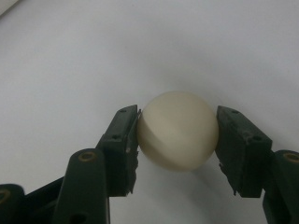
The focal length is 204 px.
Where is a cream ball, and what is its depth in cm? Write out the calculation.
Pixel: (177, 129)
Edge pixels: (137, 131), (218, 131)
Apparent size = 218 - 137 = 81 px
Actual size ≈ 3.7 cm
Depth = focal length × actual size / apparent size = 204 × 3.7 / 81 = 9.3 cm
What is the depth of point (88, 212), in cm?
4.8
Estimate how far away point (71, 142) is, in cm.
15.6
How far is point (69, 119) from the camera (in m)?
0.161
